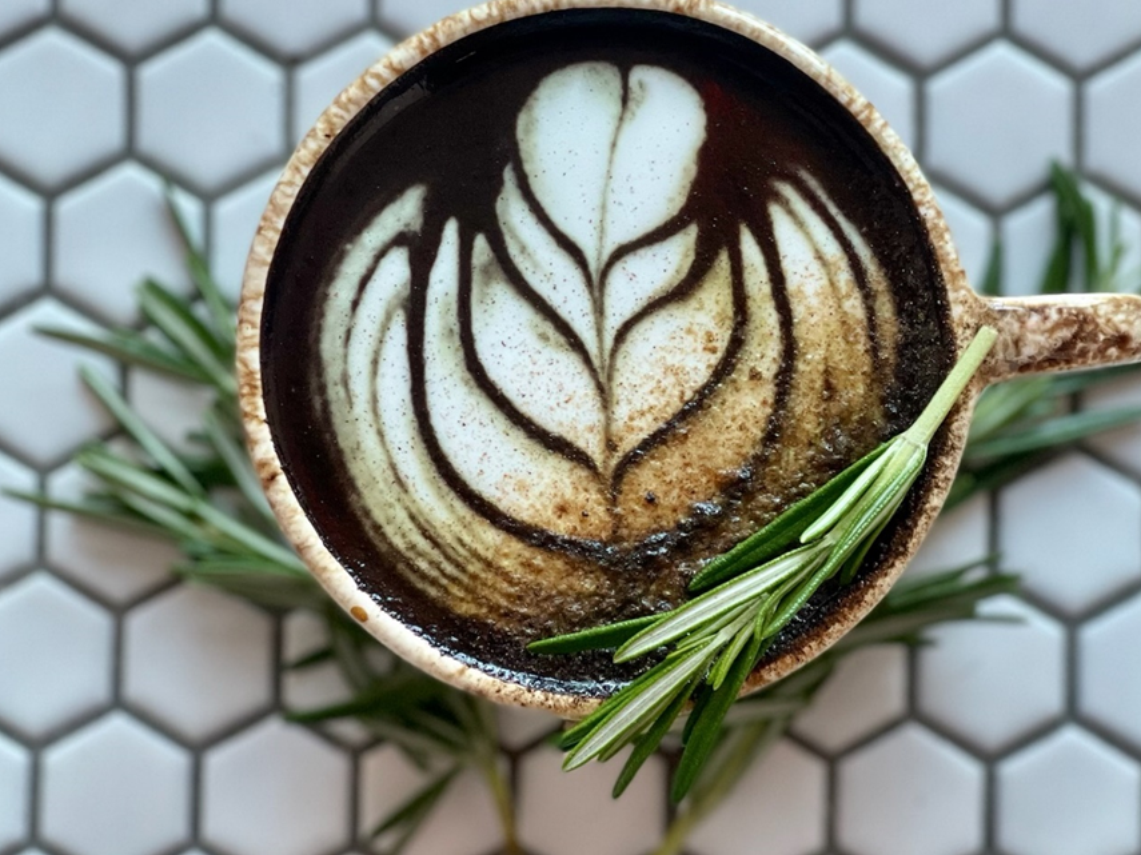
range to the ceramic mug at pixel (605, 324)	34.5 centimeters
